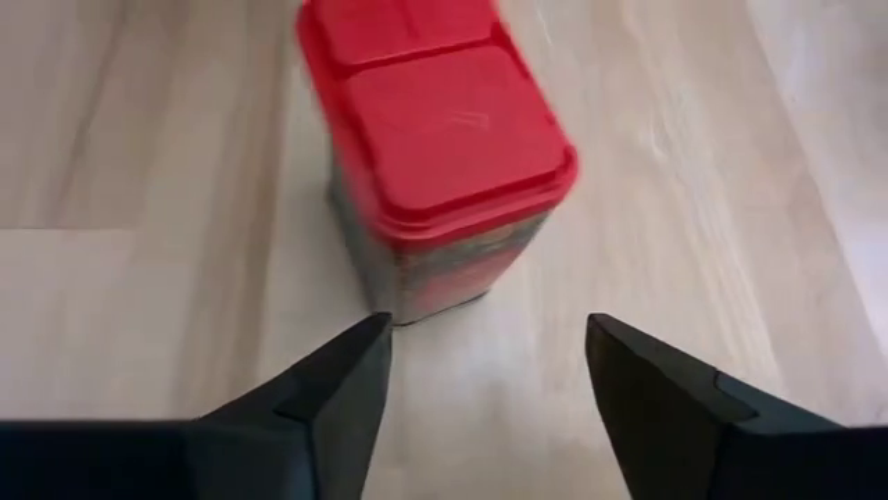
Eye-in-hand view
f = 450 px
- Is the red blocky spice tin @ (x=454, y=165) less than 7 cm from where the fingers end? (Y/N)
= Y
